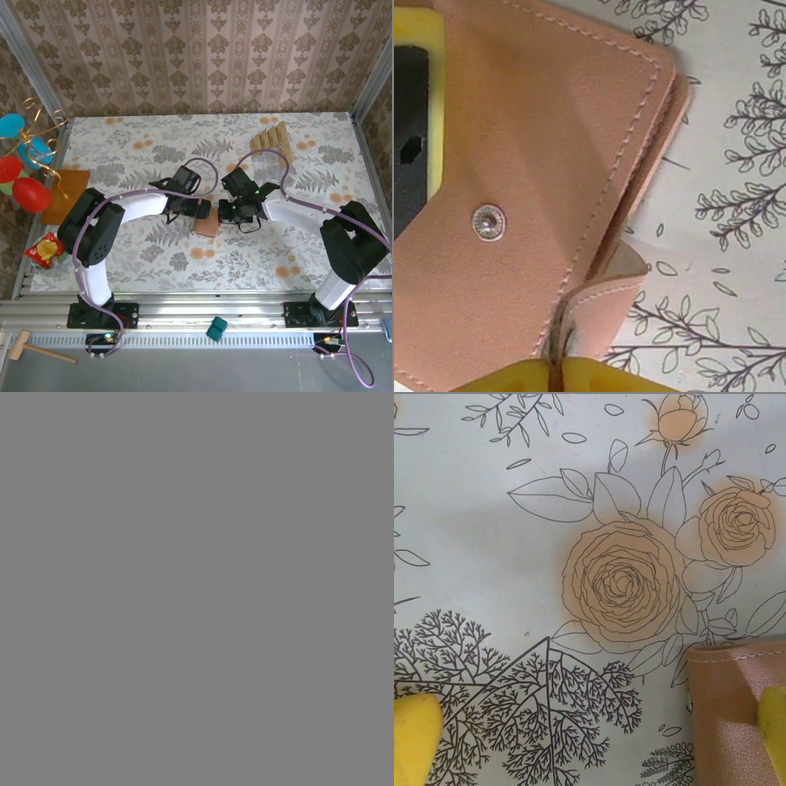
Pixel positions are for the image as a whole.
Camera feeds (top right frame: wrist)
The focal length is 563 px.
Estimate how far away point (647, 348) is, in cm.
14.0
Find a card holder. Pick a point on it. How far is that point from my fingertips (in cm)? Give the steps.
Where the fingertips would meet: pixel (556, 385), depth ≈ 9.3 cm
Card holder: pixel (545, 158), depth ≈ 13.0 cm
Forward = object depth − fingertip depth = 13.0 − 9.3 = 3.7 cm
Right of the fingertips ≈ -0.2 cm
Down from the fingertips ≈ -3.9 cm
Straight-line distance = √(forward² + right² + down²) = √(3.7² + (-0.2)² + (-3.9)²) = 5.4 cm
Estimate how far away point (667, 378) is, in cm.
14.0
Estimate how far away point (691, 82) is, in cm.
12.6
